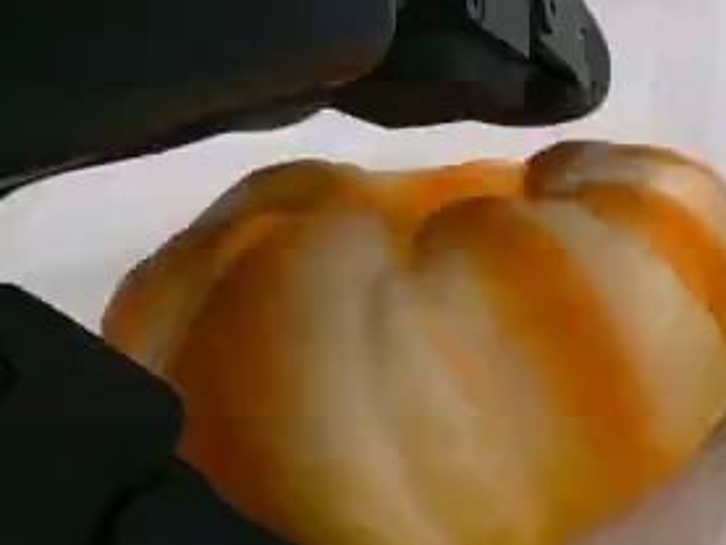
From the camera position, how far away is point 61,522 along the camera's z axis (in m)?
0.093

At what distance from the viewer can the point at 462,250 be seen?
0.145 m

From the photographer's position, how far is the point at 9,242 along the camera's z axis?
0.919 feet

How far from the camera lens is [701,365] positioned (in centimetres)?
14.7

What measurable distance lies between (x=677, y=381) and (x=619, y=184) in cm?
3.2

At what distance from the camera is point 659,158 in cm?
16.8

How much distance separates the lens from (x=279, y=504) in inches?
5.20

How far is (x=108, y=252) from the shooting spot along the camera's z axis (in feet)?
0.849

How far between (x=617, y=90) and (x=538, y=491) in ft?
0.398

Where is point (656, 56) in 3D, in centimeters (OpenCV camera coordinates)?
(6.7, -4.9, 23.6)

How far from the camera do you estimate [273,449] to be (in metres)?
0.132

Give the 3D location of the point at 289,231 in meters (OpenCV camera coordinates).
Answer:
(-0.010, -0.006, 0.146)

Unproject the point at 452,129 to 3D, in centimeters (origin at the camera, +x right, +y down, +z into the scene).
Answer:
(2.1, -3.3, 24.4)

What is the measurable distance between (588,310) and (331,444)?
0.134ft

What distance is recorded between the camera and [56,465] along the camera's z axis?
0.093m
